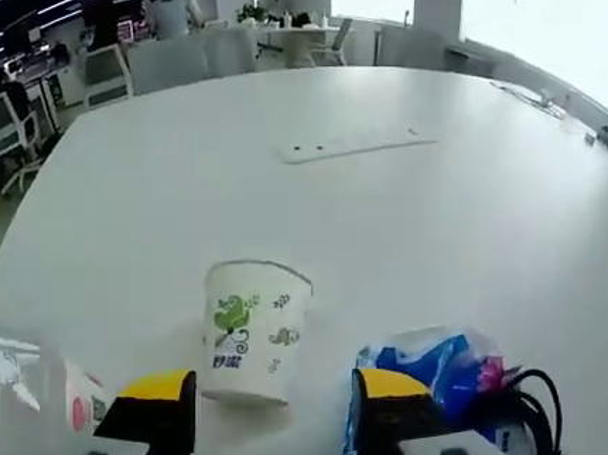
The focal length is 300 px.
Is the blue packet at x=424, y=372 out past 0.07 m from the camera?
Yes

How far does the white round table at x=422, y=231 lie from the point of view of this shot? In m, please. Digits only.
0.304

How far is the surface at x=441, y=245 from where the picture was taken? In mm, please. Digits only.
288

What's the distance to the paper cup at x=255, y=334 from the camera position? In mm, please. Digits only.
150

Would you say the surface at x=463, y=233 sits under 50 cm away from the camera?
Yes

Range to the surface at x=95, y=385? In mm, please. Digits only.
90

